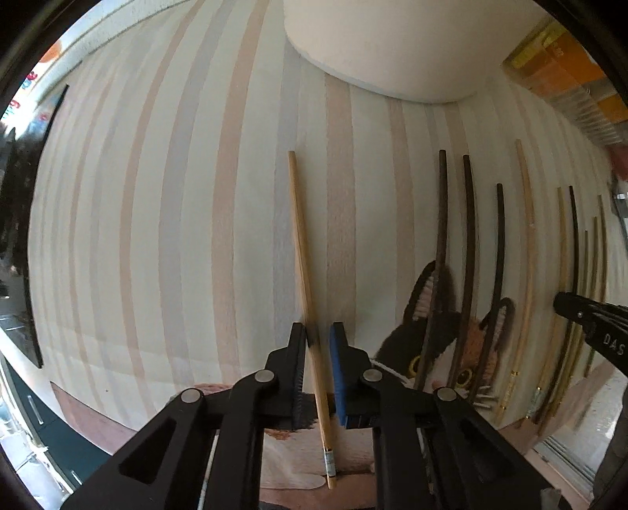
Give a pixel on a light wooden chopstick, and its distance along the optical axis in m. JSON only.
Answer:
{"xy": [300, 235], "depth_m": 0.114}

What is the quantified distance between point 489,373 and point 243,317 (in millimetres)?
167

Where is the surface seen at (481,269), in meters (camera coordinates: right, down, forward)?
(0.100, 0.003, 0.122)

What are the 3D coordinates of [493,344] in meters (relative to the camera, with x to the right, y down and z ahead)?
(0.118, 0.054, 0.123)

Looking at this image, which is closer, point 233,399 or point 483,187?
point 233,399

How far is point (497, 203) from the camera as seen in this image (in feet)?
0.389

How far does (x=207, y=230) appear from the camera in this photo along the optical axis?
11.5 cm

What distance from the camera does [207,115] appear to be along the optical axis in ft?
0.366

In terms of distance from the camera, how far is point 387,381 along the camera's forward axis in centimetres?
7.4

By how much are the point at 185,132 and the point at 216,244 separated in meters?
0.075

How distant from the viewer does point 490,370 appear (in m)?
0.124

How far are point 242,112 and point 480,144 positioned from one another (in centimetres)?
15.3

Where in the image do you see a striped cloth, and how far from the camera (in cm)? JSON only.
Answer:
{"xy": [156, 219], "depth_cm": 11.3}

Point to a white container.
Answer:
(392, 42)

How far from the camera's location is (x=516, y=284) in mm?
123

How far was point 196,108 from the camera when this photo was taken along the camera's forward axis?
11.1cm

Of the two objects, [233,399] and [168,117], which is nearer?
[233,399]

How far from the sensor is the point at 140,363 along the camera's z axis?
11.6 centimetres

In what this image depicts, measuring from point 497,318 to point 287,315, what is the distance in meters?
0.134
